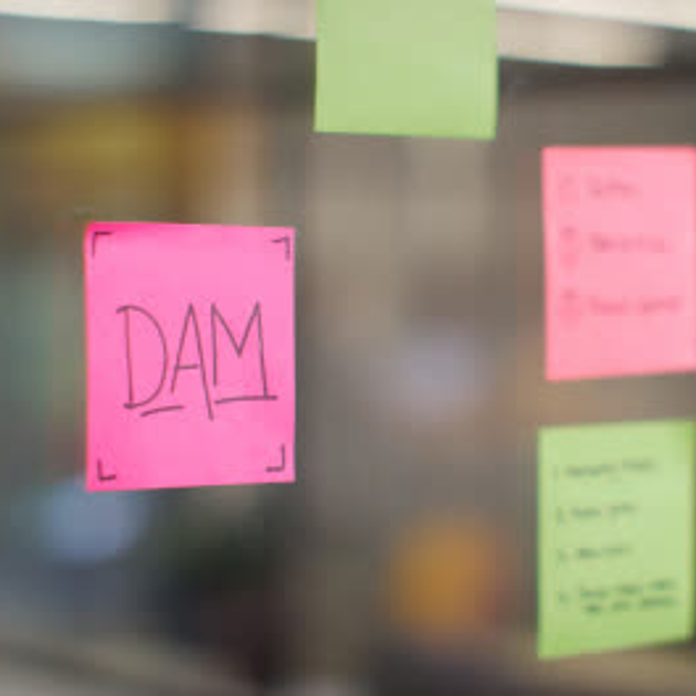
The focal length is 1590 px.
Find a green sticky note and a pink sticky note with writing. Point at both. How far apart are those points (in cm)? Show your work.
Green sticky note: pixel (618, 536), depth ≈ 52.4 cm
Pink sticky note with writing: pixel (188, 354), depth ≈ 46.2 cm
Gap across the image ≈ 14.3 cm
Depth gap = 52.4 - 46.2 = 6.2 cm
Straight-line distance = √(gap across the image² + depth gap²) = √(14.3² + 6.2²) = 15.6 cm
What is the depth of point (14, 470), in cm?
45.9
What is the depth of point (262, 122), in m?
0.492
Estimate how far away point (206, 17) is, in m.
0.486
